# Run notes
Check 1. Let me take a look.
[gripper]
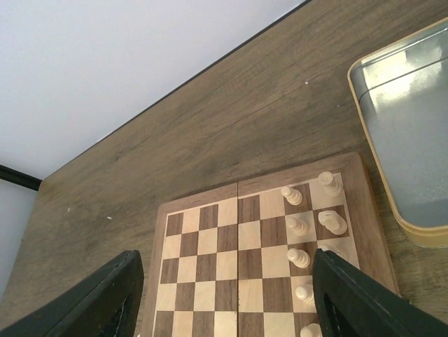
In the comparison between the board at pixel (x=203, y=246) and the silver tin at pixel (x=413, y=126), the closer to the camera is the silver tin.
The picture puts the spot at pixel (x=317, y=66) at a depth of 15.1 in.
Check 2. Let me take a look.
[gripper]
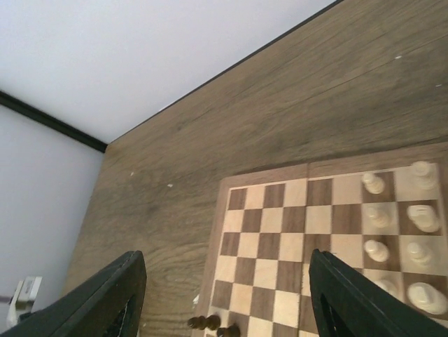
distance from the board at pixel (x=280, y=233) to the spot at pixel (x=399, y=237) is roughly 4.7 in
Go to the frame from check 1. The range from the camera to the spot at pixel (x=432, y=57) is 11.0 in.
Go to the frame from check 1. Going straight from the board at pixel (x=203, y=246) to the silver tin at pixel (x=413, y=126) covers 10.5 in.
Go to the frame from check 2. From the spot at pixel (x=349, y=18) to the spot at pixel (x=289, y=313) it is 16.6 in.
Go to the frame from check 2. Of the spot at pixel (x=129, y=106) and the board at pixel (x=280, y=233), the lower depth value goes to the board at pixel (x=280, y=233).
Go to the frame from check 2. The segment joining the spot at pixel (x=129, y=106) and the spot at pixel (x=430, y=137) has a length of 27.4 in.
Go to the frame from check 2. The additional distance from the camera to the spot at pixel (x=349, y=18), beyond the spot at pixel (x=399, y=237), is 7.0 in.
